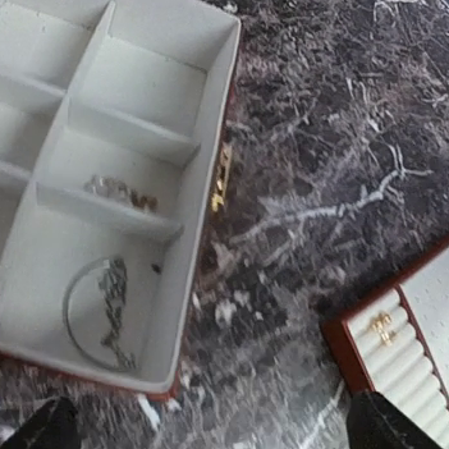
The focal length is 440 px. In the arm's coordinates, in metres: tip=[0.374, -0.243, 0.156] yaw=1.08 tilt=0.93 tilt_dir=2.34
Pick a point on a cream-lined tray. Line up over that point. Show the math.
Cream-lined tray: at (441, 340)
Where the gripper would land: (113, 399)
Error right in the image ~ 0.231 m
Error up in the image ~ 0.028 m
Image right, in the arm's axes = (cos(yaw), sin(yaw)) = (cos(1.08), sin(1.08)) = (0.471, 0.882)
Image up, in the arm's axes = (-sin(yaw), cos(yaw)) = (-0.882, 0.471)
Move = error right * image right + error up * image up = 0.231 * (0.471, 0.882) + 0.028 * (-0.882, 0.471) = (0.084, 0.217) m
Goal = tip + move = (0.374, -0.243) + (0.084, 0.217) = (0.458, -0.026) m
Distance to move = sqrt(0.084**2 + 0.217**2) = 0.233 m
Lined up before moving (within 0.02 m)? 0.233 >= 0.02, so no
